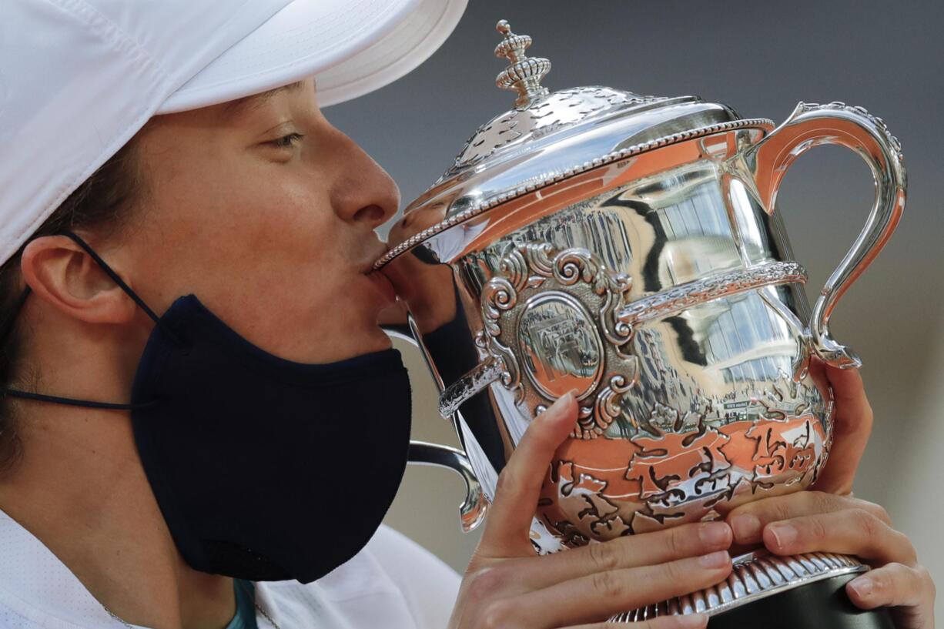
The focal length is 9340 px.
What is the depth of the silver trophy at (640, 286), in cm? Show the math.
Edges: (640, 94), (640, 621)
True span: about 22.1 cm
Span in pixels = 621 - 94 = 527 px
Distance = focal length * true span / span in pixels = 9340 * 22.1 / 527 = 391.7 cm
